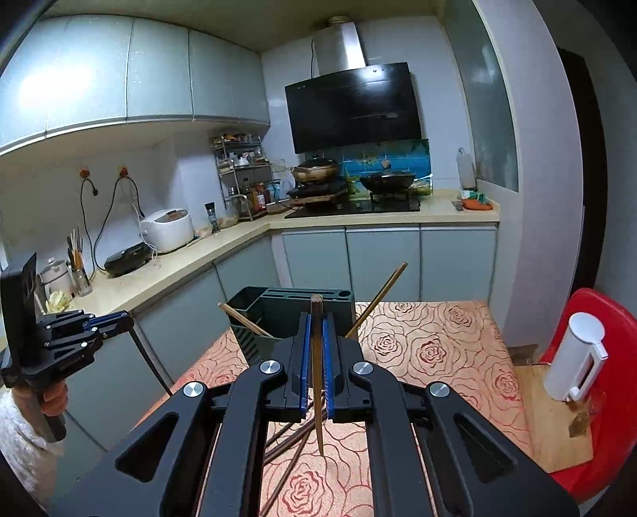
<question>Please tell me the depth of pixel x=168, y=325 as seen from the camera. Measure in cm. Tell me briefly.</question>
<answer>The estimated depth of pixel x=168, y=325 from the camera is 76.5 cm.</answer>
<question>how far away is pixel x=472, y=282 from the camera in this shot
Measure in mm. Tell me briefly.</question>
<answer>The depth of pixel x=472, y=282 is 1038 mm.</answer>
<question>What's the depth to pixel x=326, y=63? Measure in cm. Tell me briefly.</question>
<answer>Relative to the camera, pixel x=326, y=63 sits at a depth of 126.3 cm.</answer>
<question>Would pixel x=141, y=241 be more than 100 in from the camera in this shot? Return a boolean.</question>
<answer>false</answer>
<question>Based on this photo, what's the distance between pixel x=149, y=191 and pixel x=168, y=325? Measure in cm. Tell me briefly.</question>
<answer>Taking depth into account, pixel x=149, y=191 and pixel x=168, y=325 are 97.3 cm apart.</answer>
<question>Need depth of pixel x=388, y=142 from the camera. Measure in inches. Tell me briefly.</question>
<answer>The z-distance from the camera to pixel x=388, y=142 is 56.4 in.</answer>
